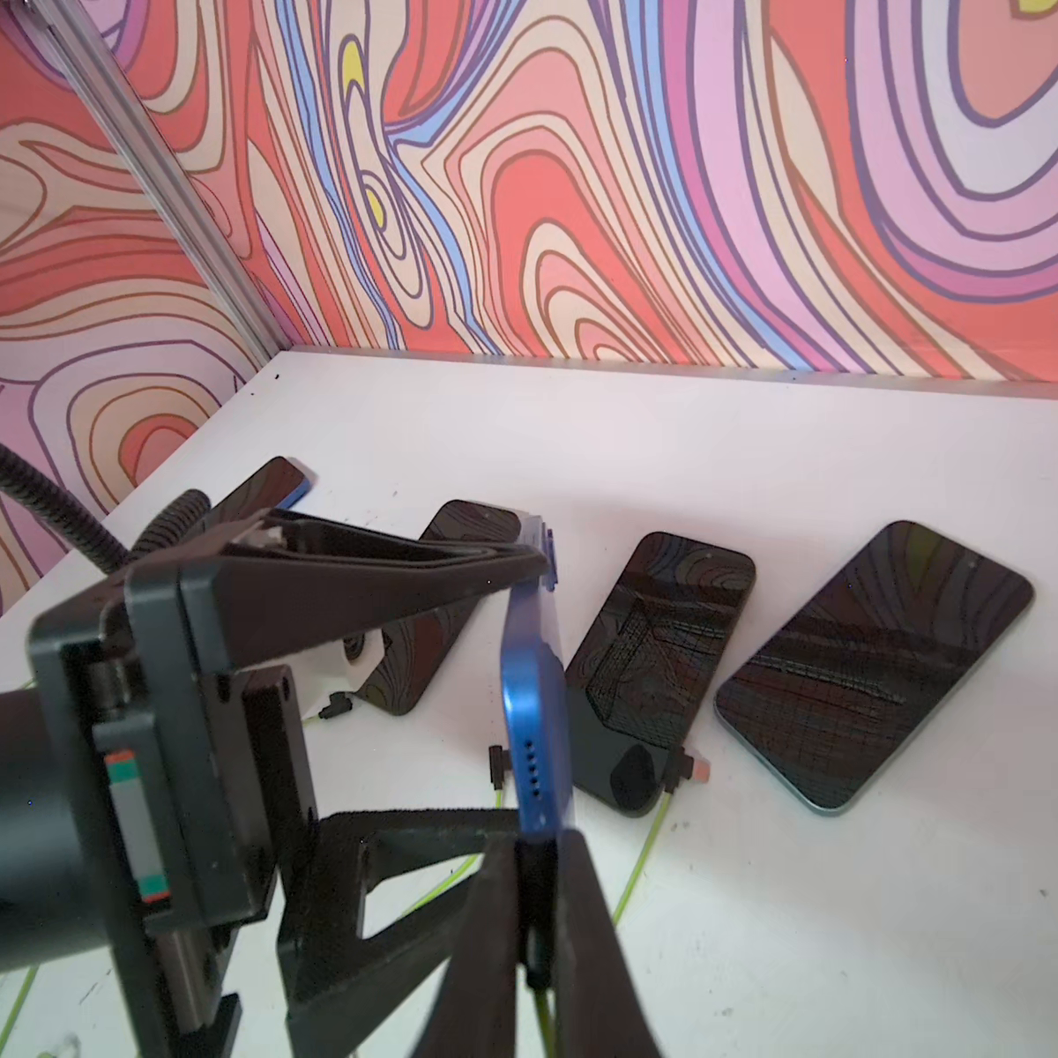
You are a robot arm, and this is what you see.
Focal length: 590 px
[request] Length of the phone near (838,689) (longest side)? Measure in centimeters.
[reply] around 15.1 cm
